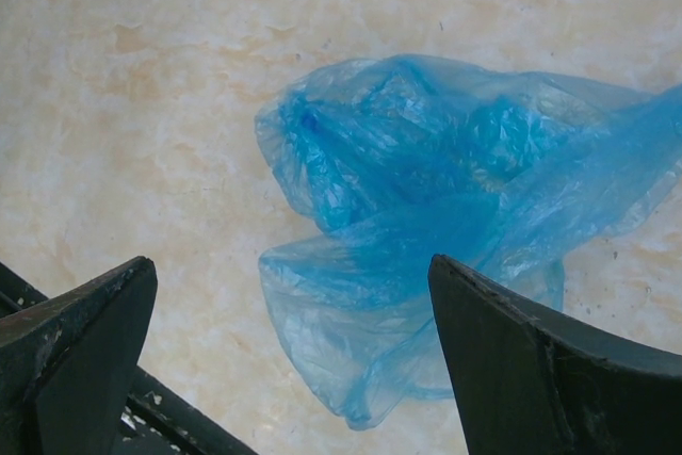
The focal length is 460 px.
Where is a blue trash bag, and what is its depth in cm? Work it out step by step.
Position in the image: (437, 156)
Opposite edges: (377, 60), (563, 289)
Size in pixels = √((563 − 377)² + (289 − 60)²) = 295 px
Actual size ≈ 19.9 cm
Depth = focal length × actual size ÷ size in pixels = 460 × 19.9 ÷ 295 = 31.0 cm
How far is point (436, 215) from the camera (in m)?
0.29
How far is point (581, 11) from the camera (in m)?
0.34
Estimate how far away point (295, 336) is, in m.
0.29
